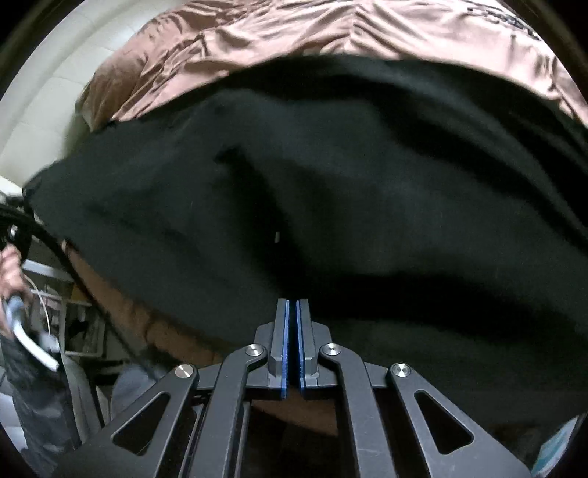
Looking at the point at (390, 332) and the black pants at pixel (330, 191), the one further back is the black pants at pixel (330, 191).
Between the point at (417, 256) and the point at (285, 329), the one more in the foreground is the point at (285, 329).
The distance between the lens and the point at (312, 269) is 12 centimeters.
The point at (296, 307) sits 11 centimeters from the camera.
